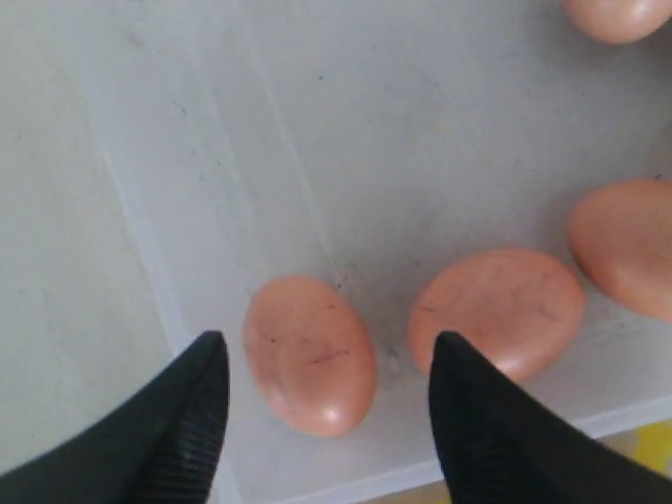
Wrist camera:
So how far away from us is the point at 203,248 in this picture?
Approx. 8.7 in.

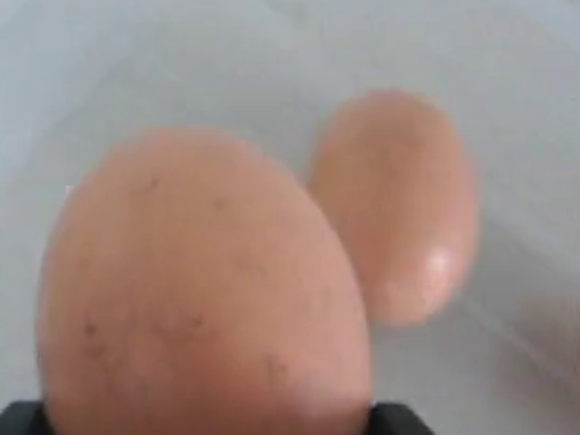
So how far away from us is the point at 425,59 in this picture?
Approx. 11.6 in.

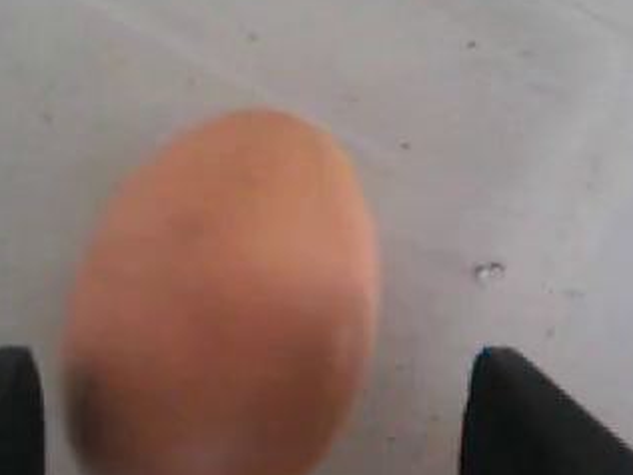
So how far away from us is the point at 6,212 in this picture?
Approx. 6.2 in.

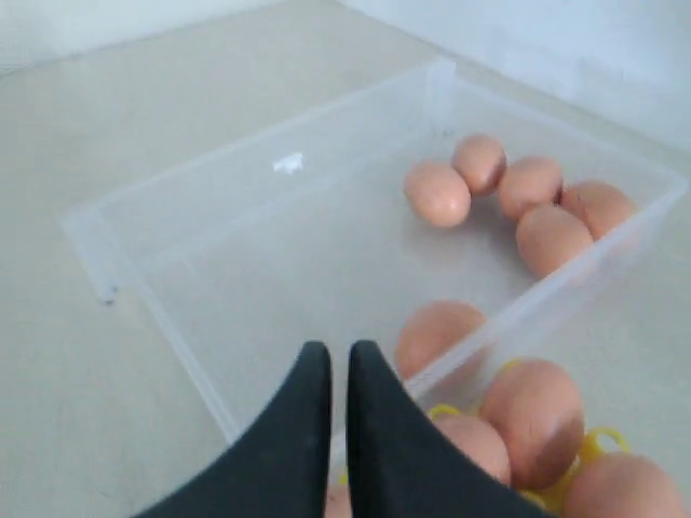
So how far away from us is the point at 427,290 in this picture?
Approx. 14.5 in.

